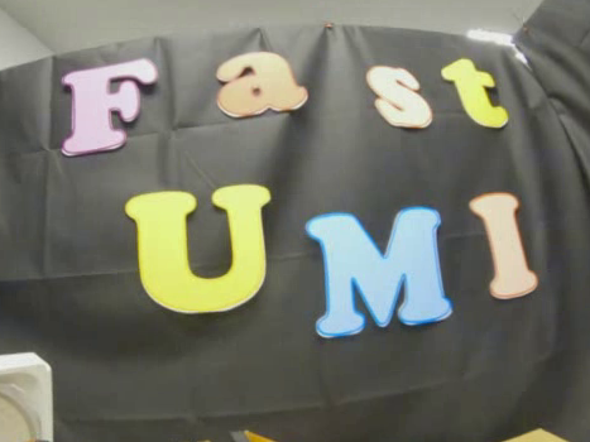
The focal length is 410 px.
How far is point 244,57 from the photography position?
1.121 metres

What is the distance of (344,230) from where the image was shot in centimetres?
97.5

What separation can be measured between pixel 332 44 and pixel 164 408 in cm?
123.8

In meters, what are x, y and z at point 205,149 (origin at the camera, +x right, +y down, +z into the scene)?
(-0.222, -0.211, 1.015)

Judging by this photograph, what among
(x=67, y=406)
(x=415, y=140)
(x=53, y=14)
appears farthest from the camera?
(x=53, y=14)

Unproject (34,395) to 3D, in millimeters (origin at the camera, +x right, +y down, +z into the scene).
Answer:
(-303, 246, 371)

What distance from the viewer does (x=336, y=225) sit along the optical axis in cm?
97.8

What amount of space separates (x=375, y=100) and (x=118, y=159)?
2.434ft

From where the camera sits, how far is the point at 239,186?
38.67 inches

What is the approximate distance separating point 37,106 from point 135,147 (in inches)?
16.15

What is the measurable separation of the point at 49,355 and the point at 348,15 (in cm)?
280.4

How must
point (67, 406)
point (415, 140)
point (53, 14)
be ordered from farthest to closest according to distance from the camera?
point (53, 14) → point (415, 140) → point (67, 406)

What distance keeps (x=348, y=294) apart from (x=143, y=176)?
60.8 cm

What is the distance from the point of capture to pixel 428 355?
878mm

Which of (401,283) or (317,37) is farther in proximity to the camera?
(317,37)

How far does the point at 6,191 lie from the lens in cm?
93.5

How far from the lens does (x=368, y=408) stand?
32.70 inches

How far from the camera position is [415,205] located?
1001 millimetres

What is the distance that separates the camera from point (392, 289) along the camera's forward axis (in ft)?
3.069

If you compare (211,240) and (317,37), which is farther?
(317,37)

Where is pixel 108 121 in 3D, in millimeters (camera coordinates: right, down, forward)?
(-507, -336, 1032)

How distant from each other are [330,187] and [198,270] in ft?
1.299

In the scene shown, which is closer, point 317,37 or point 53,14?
point 317,37
